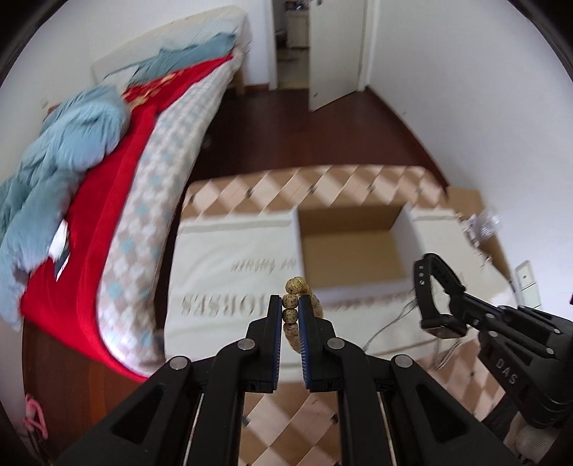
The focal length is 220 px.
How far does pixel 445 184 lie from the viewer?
37.98 inches

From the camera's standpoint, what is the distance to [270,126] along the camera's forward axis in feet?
4.38

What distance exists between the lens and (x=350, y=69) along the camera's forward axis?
4.676 ft

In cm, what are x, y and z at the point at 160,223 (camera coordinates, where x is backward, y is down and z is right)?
(-40.8, -4.3, -27.0)

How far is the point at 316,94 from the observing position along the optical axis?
1.34 metres

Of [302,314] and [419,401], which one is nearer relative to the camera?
[419,401]

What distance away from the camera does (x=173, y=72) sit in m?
1.01

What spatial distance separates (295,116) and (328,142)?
0.40 meters

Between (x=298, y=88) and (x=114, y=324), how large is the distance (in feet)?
7.29

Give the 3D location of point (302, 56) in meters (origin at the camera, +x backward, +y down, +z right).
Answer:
(-2.642, -3.063, 0.242)

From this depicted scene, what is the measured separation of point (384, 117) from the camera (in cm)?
143.6

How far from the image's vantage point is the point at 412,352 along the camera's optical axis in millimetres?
253

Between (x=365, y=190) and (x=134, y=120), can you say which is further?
(x=134, y=120)

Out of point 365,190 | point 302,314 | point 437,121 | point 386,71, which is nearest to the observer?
point 302,314

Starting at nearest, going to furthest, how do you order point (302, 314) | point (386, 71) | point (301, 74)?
point (302, 314) → point (386, 71) → point (301, 74)

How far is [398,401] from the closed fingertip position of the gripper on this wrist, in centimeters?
9.1

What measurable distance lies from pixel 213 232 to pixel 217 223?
0.02 m

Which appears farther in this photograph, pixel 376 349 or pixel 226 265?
pixel 226 265

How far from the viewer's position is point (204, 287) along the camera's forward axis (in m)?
0.32

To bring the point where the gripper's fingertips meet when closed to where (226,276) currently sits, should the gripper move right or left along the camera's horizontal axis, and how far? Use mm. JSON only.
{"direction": "left", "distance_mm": 94}

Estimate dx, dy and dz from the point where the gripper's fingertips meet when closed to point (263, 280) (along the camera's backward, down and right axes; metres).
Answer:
(-0.191, 0.020, -0.036)

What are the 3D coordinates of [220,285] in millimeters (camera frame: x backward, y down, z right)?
(-319, 63, -102)

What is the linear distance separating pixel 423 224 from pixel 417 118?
4.016 feet

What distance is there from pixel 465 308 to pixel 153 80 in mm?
1875

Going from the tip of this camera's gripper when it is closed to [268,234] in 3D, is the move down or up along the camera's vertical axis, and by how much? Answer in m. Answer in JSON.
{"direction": "up", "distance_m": 0.048}

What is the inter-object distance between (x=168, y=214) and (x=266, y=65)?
188.2 cm

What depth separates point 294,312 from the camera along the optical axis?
0.402 feet
